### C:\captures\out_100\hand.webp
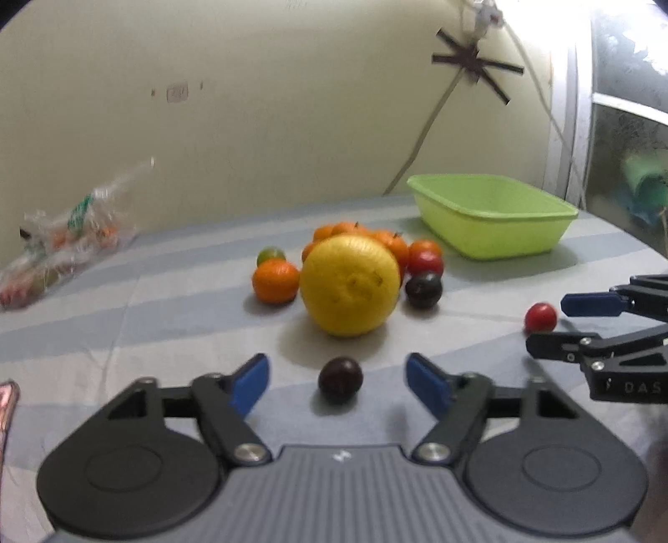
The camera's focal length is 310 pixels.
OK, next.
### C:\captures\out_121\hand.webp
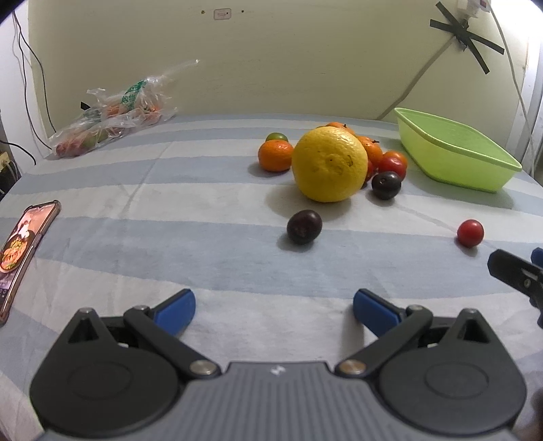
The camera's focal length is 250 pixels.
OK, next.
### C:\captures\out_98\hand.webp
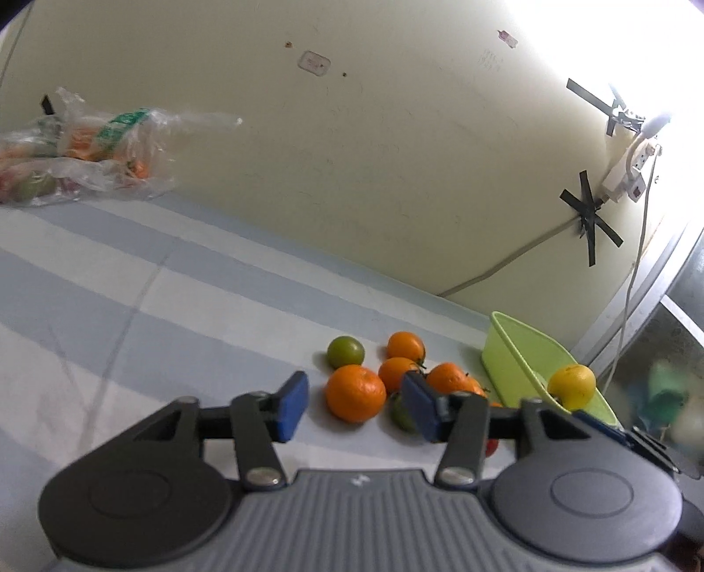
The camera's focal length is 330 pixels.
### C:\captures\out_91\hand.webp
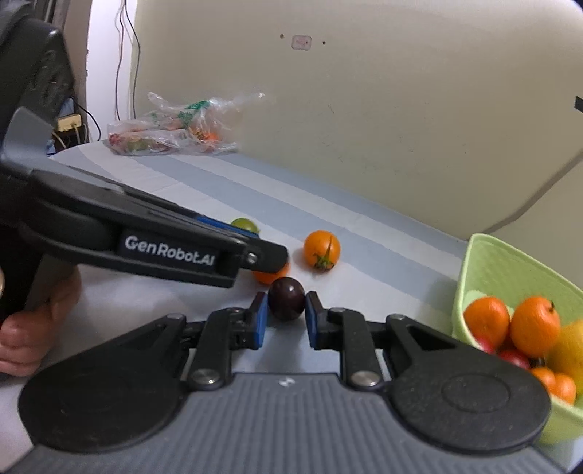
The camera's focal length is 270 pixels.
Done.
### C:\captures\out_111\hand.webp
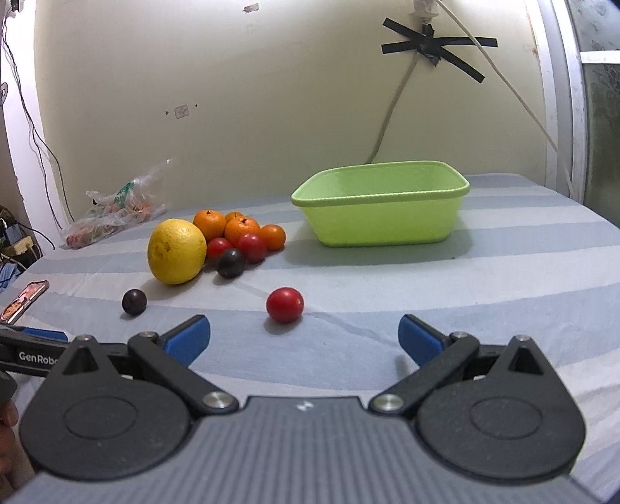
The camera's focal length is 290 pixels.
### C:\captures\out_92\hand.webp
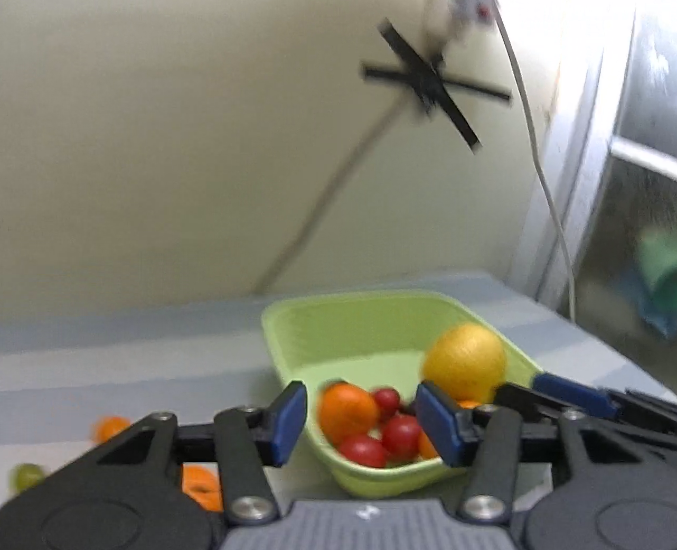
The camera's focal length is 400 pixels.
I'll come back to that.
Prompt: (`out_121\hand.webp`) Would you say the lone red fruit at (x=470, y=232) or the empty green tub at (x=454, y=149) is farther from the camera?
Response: The empty green tub.

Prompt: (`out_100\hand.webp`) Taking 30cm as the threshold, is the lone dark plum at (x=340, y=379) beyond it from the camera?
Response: No.

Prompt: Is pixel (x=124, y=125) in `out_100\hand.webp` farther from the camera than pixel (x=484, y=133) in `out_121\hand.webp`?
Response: No.

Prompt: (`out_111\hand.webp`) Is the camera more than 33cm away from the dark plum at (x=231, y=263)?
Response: No.

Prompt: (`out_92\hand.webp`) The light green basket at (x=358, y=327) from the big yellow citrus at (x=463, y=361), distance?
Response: Roughly 10.6cm.

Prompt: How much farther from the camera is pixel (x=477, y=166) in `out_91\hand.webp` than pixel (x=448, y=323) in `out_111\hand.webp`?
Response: 12.3cm.

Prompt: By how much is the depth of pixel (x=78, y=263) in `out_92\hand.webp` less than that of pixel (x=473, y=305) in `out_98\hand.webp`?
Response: 20.9cm.

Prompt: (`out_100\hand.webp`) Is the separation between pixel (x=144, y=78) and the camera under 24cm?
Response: No.

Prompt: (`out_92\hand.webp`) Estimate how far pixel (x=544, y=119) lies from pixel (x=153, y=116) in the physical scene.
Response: Roughly 52.4cm.

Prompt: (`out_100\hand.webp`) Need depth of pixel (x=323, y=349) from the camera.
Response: Roughly 20.3cm.

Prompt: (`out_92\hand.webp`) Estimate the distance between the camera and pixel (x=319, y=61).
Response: Roughly 34.8cm.

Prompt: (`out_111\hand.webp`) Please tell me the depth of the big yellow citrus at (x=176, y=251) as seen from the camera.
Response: Roughly 24.6cm.

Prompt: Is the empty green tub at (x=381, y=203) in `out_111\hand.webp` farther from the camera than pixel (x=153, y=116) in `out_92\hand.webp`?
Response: No.

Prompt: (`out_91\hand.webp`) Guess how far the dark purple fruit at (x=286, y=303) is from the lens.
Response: Roughly 14.0cm.

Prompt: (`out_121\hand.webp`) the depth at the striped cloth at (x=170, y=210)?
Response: Roughly 21.4cm.

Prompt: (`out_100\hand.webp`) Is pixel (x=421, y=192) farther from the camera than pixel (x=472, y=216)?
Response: Yes.

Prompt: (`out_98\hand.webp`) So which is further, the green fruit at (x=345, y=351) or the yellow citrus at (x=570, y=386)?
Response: The yellow citrus.

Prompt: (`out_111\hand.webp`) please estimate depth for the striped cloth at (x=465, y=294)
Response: Roughly 18.0cm.

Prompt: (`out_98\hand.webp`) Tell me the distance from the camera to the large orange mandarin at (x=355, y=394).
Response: Roughly 18.9cm.

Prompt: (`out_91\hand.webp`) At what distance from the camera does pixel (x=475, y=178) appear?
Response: Roughly 29.2cm.

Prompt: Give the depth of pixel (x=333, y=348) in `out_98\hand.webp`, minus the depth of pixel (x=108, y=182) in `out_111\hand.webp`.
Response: -38.8cm.

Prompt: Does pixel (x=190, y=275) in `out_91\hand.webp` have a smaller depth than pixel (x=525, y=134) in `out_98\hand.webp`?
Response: Yes.

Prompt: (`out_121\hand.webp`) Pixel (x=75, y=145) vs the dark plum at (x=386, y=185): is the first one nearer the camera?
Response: No.

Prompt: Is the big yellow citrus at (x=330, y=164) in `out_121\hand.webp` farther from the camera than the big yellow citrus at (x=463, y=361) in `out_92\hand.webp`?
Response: No.

